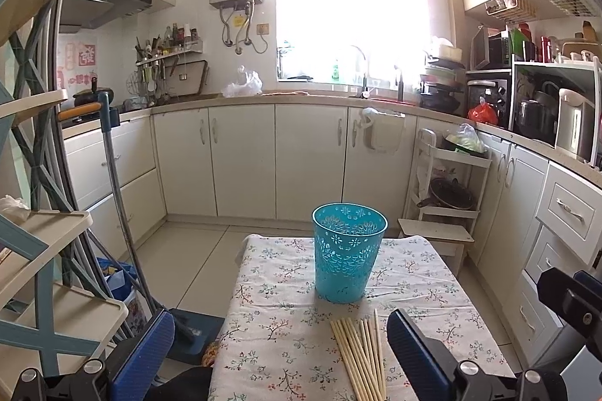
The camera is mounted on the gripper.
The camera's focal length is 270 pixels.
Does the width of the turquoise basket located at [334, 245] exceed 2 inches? Yes
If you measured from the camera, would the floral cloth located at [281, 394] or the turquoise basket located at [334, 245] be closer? The floral cloth
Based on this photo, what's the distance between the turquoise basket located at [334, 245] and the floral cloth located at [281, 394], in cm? 24.8 centimetres
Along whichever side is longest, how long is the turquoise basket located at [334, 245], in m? 0.194 metres
